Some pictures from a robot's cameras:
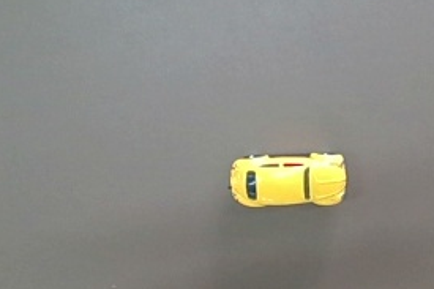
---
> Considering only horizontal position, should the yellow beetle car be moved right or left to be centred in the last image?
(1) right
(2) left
2
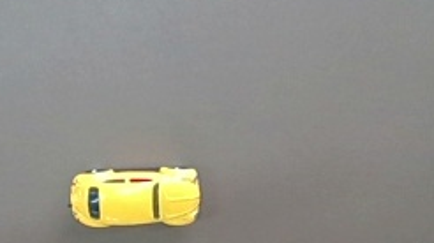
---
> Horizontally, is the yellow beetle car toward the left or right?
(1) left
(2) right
1
